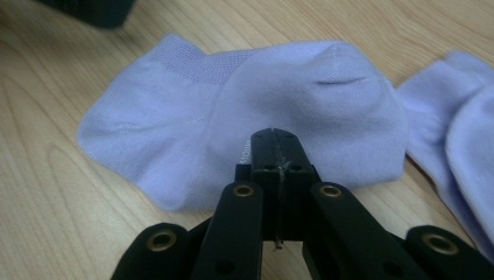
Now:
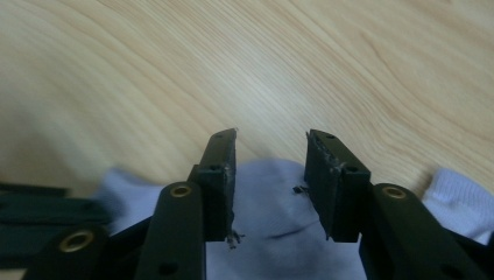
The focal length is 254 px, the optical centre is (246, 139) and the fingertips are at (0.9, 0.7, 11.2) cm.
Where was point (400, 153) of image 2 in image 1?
[413, 44]
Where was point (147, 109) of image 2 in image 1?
out of view
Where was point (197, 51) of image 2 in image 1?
out of view
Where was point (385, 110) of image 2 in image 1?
[400, 11]
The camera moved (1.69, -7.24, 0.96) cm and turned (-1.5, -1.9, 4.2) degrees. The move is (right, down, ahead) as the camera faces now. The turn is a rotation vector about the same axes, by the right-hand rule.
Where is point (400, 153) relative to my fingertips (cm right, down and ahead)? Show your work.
In image 1: (413, 44)
Lens distortion: small
With the camera's turn undone = (413, 44) rotated by (1.5, 1.9, -4.2) degrees = (419, 21)
Disparity in y = 21 - 153 = -132 px
Pixels from centre = 21 - 139 = -118 px
Depth = (focal length · move down - pixels from centre · move ahead) / disparity = (254 · (-7.24) - (-118) · 0.96) / (-132) = (-1838.96 - (-113.28)) / (-132) = -1725.68 / (-132) = 13.1 cm
Right of the camera = (x - centre x) · depth / focal length = (400 - 246) · 13.1 / 254 = 7.9 cm
Down from the camera = (y - centre y) · depth / focal length = (153 - 139) · 13.1 / 254 = 0.7 cm
From the fingertips = (right, down, depth) - fingertips = (7.9, 0.7, 13.1) - (0.9, 0.7, 11.2) = (7.0, 0.0, 1.9) cm
Between the fingers? no
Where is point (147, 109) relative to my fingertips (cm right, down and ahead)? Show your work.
In image 1: out of view, so can't triangulate
Depth ≈ 14.3 cm
Right of the camera = (x - centre x) · depth / focal length = (147 - 246) · 14.3 / 254 = -5.6 cm
Down from the camera = (y - centre y) · depth / focal length = (109 - 139) · 14.3 / 254 = -1.7 cm
From the fingertips = (right, down, depth) - fingertips = (-5.6, -1.7, 14.3) - (0.9, 0.7, 11.2) = (-6.5, -2.4, 3.1) cm
Between the fingers? no
